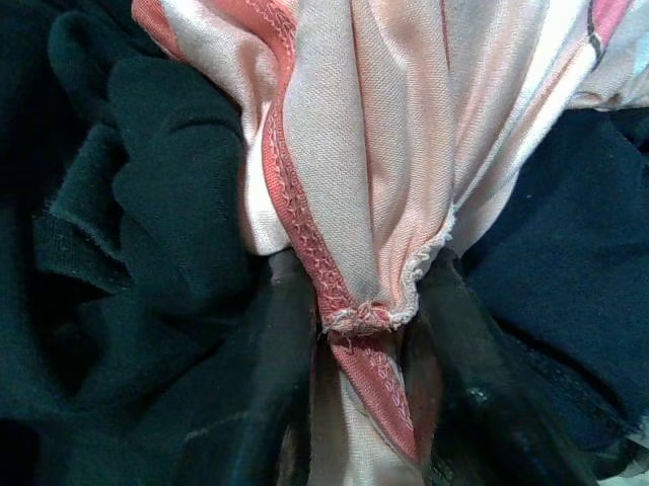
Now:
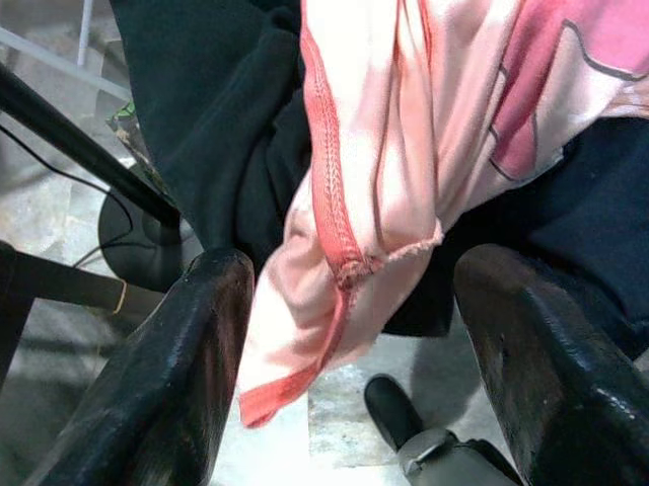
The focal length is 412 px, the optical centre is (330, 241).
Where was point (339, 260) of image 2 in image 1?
moved
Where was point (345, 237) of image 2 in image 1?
moved
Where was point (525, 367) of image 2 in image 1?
on the gripper
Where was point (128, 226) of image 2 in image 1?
out of view
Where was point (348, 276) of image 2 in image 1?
moved
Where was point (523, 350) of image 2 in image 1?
on the gripper
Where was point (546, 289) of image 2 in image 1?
on the gripper
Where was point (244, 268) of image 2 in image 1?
on the gripper
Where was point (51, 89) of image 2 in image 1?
out of view
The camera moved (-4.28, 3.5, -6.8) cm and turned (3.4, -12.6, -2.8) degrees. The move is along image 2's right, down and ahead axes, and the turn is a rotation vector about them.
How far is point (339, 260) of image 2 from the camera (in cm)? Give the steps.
Match in image 1: it moved, so can't triangulate
Depth by eye ≈ 9.6 cm
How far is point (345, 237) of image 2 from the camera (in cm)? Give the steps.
Match in image 1: it moved, so can't triangulate
Depth by eye ≈ 9.6 cm
